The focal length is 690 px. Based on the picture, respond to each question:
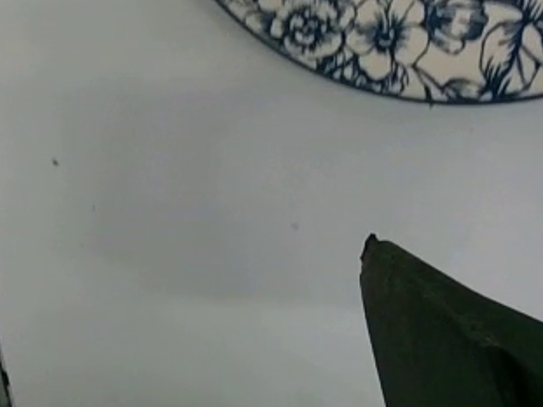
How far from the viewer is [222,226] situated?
0.291 m

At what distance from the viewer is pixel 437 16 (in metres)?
0.229

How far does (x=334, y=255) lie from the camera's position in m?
0.280

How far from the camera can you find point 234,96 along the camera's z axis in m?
0.269

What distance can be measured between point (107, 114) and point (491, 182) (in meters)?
0.157

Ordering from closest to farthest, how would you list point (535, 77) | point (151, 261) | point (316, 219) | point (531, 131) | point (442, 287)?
point (442, 287), point (535, 77), point (531, 131), point (316, 219), point (151, 261)

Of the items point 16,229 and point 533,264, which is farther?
point 16,229

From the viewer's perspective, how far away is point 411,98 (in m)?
0.228

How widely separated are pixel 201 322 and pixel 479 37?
16.9 cm

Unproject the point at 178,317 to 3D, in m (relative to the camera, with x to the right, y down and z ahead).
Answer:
(-0.043, 0.052, 0.314)

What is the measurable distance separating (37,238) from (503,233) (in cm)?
20.9

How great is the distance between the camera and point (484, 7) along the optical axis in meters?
0.225

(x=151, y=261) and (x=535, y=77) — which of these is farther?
(x=151, y=261)

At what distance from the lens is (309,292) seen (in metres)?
0.289

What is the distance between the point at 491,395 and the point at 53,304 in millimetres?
284

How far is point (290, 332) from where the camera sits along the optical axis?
299mm

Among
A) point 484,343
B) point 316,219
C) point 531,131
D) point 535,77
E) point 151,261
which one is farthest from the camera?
point 151,261

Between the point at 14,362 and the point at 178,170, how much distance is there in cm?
15.6

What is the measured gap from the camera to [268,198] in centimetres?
28.0

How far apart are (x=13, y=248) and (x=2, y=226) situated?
0.013 meters

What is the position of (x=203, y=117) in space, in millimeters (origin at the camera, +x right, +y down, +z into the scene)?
(-28, -35, 276)

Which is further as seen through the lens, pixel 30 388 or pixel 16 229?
pixel 30 388

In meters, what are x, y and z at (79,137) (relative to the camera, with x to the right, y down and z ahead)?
(-0.086, -0.030, 0.298)
